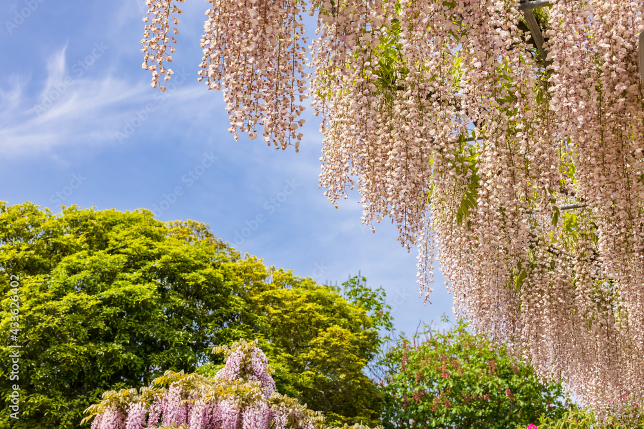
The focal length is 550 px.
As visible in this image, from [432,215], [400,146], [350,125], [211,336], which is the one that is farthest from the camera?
[211,336]

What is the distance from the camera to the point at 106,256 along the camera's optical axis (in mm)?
8766

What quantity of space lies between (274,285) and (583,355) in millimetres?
6067

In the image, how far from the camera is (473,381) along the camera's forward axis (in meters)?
10.7

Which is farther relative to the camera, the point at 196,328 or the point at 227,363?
the point at 196,328

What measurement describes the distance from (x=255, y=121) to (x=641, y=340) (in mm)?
5190

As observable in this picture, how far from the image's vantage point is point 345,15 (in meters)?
2.43

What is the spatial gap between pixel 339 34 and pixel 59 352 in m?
6.84

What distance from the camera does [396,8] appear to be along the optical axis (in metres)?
3.28

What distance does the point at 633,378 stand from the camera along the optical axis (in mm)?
6984

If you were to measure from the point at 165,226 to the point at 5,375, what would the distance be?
412cm

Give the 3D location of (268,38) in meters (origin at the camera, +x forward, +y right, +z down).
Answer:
(2.42, -0.23, -0.77)

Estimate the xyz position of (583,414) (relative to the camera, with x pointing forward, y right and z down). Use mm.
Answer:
(9977, 4754, 3637)

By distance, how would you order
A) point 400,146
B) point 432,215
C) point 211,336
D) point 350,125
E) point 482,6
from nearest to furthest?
point 482,6 → point 400,146 → point 350,125 → point 432,215 → point 211,336

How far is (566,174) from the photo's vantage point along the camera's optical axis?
5.00 m

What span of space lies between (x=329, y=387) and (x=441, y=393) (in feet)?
7.34

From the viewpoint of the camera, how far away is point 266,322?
31.8ft

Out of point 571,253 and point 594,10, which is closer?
point 594,10

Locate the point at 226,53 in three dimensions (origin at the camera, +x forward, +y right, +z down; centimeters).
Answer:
(259, -45, -76)

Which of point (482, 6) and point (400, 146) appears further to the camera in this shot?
point (400, 146)

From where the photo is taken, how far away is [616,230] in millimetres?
4156

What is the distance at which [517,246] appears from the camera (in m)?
4.88

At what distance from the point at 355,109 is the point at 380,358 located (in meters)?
9.48
